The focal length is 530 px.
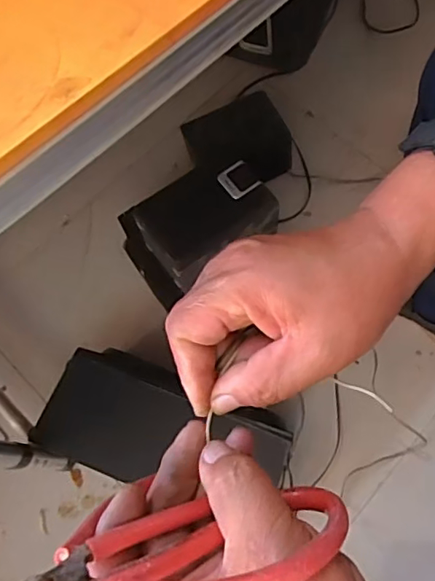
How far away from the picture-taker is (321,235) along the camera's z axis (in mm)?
248

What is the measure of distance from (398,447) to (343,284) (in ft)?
1.759

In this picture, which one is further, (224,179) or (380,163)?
(380,163)

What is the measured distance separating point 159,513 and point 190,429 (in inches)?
1.51

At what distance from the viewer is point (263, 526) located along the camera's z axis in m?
0.210

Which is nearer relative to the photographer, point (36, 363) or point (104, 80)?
point (104, 80)

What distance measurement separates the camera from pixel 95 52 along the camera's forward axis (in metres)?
0.273

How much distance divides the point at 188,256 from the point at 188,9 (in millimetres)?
319

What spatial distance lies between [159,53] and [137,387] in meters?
0.437

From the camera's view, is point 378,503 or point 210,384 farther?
point 378,503

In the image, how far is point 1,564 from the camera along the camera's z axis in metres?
0.709

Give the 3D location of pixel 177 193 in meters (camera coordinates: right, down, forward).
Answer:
(-0.046, -0.121, 0.654)

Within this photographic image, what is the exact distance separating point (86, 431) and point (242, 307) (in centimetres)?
44.6

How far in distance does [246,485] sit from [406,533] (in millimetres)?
546

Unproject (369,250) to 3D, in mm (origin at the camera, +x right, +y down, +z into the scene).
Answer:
(72, -19, 239)

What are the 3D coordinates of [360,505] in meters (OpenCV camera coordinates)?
(0.187, 0.274, 0.676)

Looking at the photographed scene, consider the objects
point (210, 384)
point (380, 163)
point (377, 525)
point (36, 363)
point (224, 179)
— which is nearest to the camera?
point (210, 384)

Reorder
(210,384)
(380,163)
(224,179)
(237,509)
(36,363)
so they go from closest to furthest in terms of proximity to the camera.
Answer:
(237,509)
(210,384)
(224,179)
(36,363)
(380,163)

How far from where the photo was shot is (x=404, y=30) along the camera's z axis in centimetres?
84.2

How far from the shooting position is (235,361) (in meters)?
0.260

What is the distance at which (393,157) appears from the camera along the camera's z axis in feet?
3.093

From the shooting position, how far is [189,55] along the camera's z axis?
0.302 m

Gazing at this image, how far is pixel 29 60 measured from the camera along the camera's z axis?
27.7 cm
